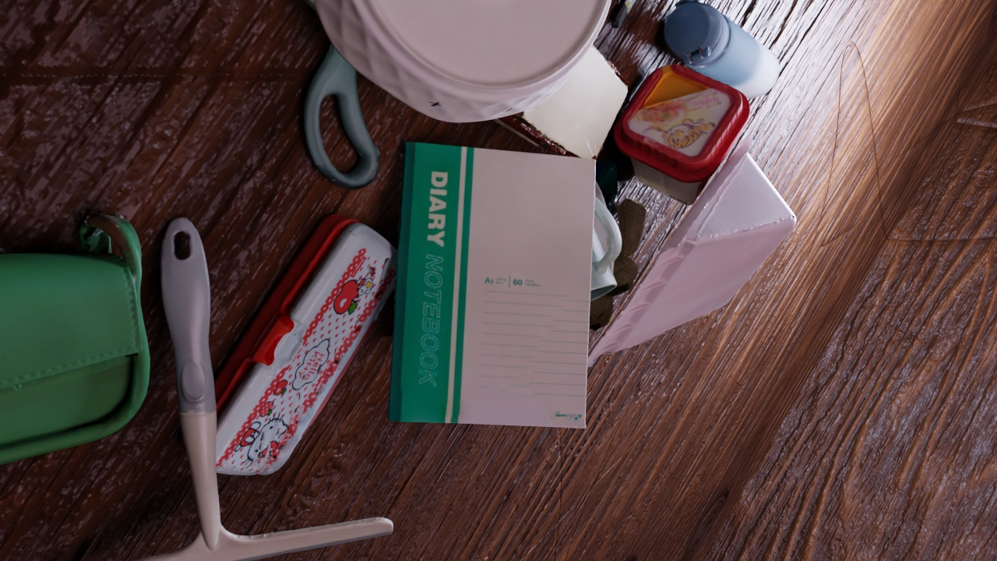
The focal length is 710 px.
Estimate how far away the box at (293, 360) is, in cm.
52.0
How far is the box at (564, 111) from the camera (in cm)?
57.7
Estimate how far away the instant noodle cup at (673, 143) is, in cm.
77.9
